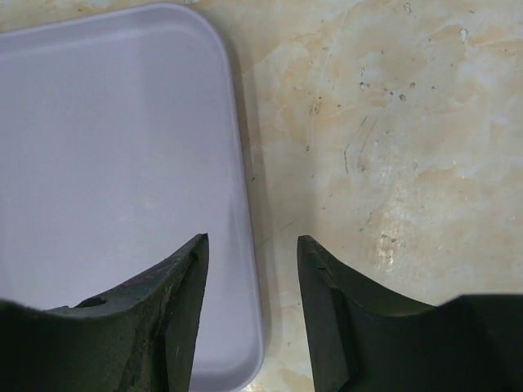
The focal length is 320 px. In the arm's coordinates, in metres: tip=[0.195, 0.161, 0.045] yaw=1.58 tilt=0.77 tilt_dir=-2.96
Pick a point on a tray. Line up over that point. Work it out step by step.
Tray: at (115, 162)
Going straight down, the gripper lands at: (264, 226)
Offset right in the image ≈ -0.089 m
Offset up in the image ≈ 0.036 m
Image right, in the arm's axes = (cos(yaw), sin(yaw)) = (cos(1.58), sin(1.58)) = (-0.009, 1.000)
Image up, in the arm's axes = (-sin(yaw), cos(yaw)) = (-1.000, -0.009)
Move = offset right * image right + offset up * image up = -0.089 * (-0.009, 1.000) + 0.036 * (-1.000, -0.009) = (-0.035, -0.089) m
Goal = tip + move = (0.195, 0.161) + (-0.035, -0.089) = (0.160, 0.072) m
Distance to move = sqrt((-0.035)^2 + (-0.089)^2) = 0.096 m
Already lined up (within 0.02 m)? 0.096 >= 0.02, so no
